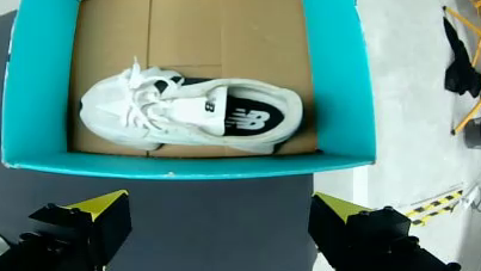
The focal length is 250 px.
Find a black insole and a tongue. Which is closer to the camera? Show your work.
Black insole: pixel (250, 117), depth ≈ 32.1 cm
Tongue: pixel (204, 111), depth ≈ 26.3 cm
Compare the depths: 26.3 < 32.1
Closer: tongue
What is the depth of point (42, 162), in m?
0.221
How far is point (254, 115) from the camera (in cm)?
32.2
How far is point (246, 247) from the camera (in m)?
0.348
